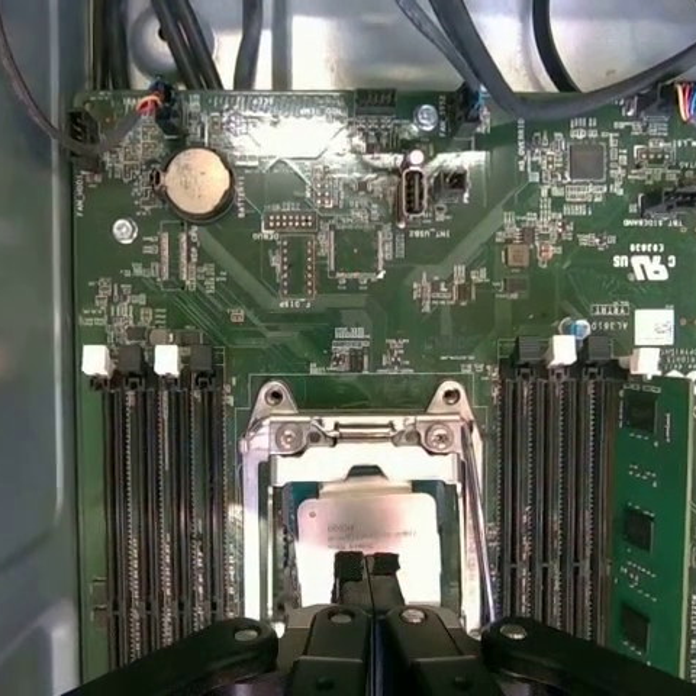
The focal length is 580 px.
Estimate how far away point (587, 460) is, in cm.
18.2
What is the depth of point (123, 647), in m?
0.181
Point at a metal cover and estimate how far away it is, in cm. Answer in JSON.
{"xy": [395, 522], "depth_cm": 17.5}
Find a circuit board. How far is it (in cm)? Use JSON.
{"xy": [399, 245], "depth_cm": 18.2}
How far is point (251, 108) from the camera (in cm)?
18.0
